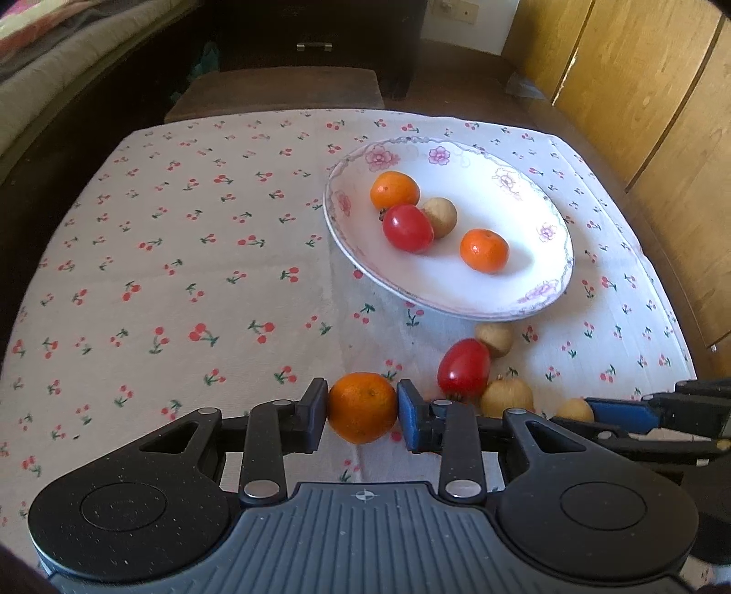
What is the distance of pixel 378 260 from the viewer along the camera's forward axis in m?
0.224

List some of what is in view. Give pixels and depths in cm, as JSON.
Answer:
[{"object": "orange", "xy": [362, 407], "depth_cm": 13.8}]

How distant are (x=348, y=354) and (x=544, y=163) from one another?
33.4 centimetres

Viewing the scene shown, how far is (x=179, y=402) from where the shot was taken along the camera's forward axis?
0.169 metres

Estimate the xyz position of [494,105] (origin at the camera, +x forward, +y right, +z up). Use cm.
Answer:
(98.4, 45.7, 71.6)

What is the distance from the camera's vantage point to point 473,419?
3.62 inches

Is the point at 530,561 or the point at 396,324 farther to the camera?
the point at 396,324

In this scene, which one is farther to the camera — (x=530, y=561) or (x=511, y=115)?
(x=511, y=115)

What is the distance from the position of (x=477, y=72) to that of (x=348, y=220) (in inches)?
53.20

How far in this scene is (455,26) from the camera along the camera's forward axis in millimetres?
950

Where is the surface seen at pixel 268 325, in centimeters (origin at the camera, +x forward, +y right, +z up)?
(20.2, -5.8, -1.0)

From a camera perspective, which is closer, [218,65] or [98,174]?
[98,174]

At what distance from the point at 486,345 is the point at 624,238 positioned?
0.246m

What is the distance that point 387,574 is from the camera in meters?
0.040

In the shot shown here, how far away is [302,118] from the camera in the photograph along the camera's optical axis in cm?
33.7

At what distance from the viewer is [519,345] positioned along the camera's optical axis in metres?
0.214

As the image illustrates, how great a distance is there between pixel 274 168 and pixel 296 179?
29mm

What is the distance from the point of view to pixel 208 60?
0.625 m
